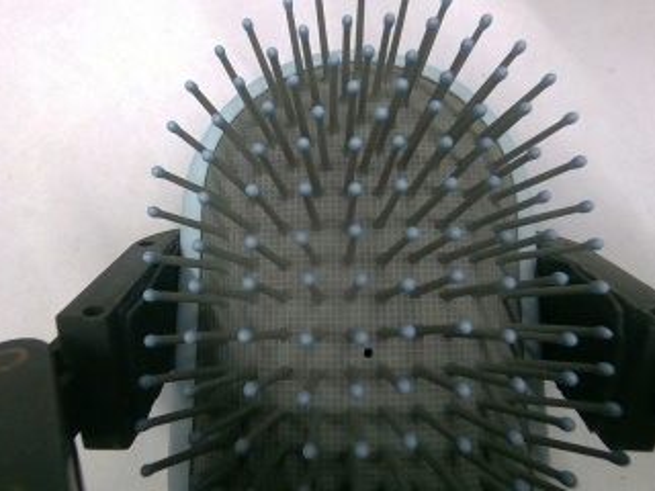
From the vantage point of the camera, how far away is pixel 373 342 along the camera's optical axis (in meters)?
0.072

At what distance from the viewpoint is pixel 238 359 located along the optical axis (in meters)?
0.072

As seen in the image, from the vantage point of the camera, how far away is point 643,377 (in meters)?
0.061

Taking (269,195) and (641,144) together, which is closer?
(269,195)

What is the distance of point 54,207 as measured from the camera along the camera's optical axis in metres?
0.105

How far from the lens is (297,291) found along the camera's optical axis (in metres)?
0.074

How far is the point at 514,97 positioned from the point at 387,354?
0.255 ft

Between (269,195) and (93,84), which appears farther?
(93,84)

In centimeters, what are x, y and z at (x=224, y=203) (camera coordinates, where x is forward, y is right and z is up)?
(7.4, -1.7, 0.7)

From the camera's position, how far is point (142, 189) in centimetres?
10.6

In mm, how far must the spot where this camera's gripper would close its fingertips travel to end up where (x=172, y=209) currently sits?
46

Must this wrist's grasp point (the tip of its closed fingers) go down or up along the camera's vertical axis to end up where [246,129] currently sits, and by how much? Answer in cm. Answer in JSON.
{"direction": "up", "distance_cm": 2.7}

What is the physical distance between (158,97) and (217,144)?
44 millimetres

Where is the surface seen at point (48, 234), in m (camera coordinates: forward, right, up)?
(0.104, -0.067, 0.003)

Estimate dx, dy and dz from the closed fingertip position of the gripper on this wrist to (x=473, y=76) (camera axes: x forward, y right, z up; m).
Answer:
(0.000, 0.031, 0.049)

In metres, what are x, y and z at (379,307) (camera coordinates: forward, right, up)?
(0.073, 0.009, -0.010)

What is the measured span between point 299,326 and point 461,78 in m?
0.078

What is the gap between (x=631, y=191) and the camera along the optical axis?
0.110 metres

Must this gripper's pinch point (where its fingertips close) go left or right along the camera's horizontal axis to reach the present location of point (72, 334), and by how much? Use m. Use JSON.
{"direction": "left", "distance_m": 0.040}

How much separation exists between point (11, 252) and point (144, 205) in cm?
3.3

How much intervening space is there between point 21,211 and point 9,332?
0.094 ft

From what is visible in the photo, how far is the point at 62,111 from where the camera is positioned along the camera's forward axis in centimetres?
10.8

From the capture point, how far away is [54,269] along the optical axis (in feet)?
0.339

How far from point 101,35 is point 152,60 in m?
0.015
